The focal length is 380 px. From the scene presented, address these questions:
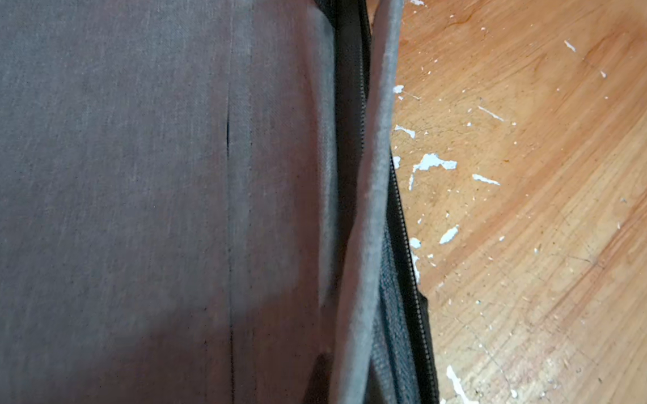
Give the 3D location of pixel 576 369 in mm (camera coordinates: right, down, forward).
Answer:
(148, 90, 227)

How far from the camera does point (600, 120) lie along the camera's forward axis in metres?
0.283

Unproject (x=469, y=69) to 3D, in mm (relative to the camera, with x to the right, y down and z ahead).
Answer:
(115, -98, 287)

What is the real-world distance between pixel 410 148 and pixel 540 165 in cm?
9.5

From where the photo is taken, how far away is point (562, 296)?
0.239m

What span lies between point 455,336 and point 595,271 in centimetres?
10.6

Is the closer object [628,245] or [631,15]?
[628,245]

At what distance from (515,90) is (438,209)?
0.388 ft

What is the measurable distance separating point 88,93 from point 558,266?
11.20 inches

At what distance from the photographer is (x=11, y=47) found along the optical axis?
0.196 metres

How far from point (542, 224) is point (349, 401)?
225 millimetres

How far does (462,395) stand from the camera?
0.713 ft

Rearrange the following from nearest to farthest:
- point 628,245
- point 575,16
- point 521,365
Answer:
point 521,365 → point 628,245 → point 575,16

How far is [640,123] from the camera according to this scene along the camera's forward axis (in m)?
0.286

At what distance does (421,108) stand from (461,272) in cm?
11.1

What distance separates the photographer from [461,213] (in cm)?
24.9

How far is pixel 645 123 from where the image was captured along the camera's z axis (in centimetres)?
28.7

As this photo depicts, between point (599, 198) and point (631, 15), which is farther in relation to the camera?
point (631, 15)

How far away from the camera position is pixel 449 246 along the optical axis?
24.2 cm

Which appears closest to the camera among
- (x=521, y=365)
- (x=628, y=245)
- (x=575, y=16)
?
(x=521, y=365)

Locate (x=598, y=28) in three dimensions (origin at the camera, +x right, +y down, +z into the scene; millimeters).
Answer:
(244, -144, 315)

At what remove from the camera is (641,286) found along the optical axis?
0.803ft

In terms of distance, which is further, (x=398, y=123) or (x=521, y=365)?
(x=398, y=123)
